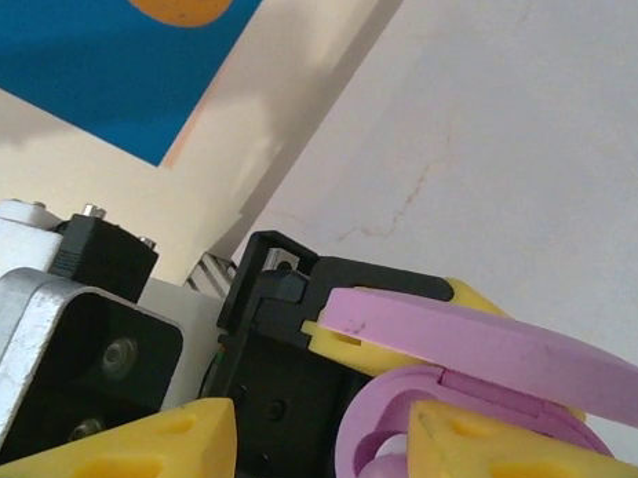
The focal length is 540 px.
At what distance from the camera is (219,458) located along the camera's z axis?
82 millimetres

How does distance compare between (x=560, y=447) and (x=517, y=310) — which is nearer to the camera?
(x=560, y=447)

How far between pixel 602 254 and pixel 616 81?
0.480ft

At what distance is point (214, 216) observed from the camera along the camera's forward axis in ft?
2.409

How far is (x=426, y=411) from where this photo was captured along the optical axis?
3.35 inches

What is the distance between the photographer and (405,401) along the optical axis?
0.107 metres

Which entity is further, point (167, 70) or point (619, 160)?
point (167, 70)

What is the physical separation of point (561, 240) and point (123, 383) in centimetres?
38.5

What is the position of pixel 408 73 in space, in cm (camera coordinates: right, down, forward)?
(10.0, -18.5, 60.3)

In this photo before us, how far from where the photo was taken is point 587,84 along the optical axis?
44.7 centimetres

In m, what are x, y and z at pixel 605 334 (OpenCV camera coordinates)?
(0.198, 0.066, 0.373)

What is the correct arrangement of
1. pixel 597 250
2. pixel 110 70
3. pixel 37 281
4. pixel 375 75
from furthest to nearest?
pixel 375 75 → pixel 110 70 → pixel 597 250 → pixel 37 281

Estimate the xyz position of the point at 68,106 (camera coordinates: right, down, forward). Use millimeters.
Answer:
(-272, -143, 576)

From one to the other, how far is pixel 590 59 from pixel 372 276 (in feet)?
1.351

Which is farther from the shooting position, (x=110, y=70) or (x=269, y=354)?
(x=110, y=70)

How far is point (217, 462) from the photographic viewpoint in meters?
0.081

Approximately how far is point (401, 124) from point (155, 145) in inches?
11.56

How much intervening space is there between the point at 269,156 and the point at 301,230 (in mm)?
150

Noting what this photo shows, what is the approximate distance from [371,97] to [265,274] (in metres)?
0.505

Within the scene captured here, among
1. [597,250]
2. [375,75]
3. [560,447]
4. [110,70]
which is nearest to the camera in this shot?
[560,447]

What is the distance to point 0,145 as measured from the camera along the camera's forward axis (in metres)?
0.561

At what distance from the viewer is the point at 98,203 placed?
64.3cm

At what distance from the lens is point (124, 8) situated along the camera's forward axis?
1.833 feet
